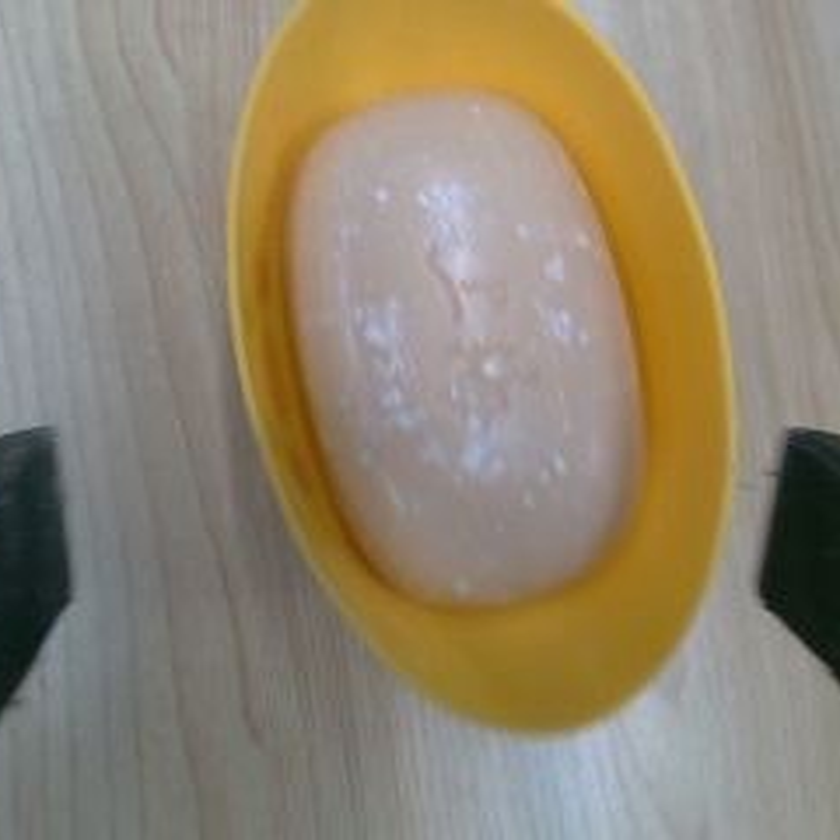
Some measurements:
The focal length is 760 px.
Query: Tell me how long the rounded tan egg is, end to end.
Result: 91mm
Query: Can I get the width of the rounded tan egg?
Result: 56mm
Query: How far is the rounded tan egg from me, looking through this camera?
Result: 125mm
